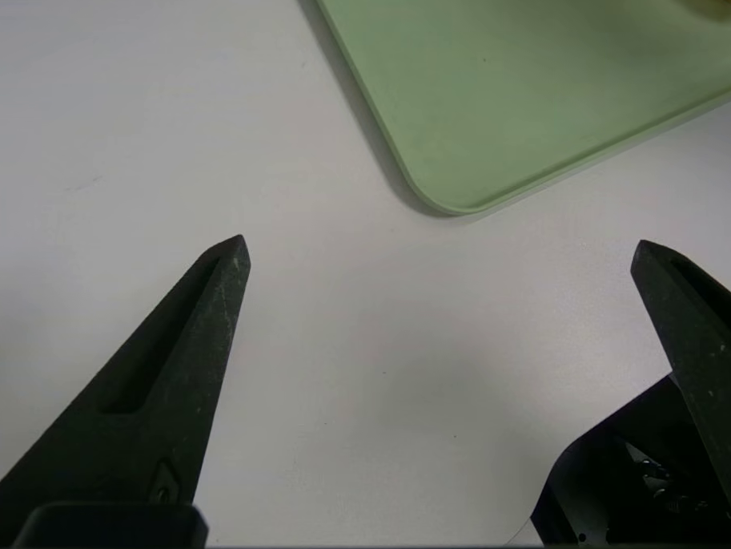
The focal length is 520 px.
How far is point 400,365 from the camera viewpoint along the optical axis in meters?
0.274

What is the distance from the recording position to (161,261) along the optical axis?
258 mm

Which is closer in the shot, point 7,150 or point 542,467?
point 7,150

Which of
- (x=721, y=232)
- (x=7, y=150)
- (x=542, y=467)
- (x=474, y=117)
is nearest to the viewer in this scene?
(x=7, y=150)

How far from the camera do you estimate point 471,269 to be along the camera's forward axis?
0.293 metres

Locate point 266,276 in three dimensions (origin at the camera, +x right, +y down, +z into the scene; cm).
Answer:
(-5.0, 0.1, 26.8)

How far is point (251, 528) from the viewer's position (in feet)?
0.802

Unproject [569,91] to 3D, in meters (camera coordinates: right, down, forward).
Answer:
(0.135, -0.120, 0.330)

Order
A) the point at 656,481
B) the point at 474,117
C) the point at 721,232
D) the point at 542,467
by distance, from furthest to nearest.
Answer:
1. the point at 656,481
2. the point at 721,232
3. the point at 474,117
4. the point at 542,467

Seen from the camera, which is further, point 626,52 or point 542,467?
point 626,52

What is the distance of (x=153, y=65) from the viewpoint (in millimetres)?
274

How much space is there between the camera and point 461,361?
0.282 m

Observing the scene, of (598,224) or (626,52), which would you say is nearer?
(598,224)

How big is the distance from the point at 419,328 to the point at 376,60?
15.7 cm

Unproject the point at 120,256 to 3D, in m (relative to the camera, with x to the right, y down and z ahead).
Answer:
(-0.117, -0.008, 0.254)

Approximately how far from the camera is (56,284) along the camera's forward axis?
0.246 metres

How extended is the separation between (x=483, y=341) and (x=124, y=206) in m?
0.199

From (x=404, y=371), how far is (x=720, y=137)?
0.292 meters

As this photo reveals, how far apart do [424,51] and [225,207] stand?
15.3 centimetres

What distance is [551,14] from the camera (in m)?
0.337

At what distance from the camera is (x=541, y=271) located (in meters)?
0.303

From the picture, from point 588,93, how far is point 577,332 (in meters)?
0.160

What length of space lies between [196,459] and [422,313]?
199 mm
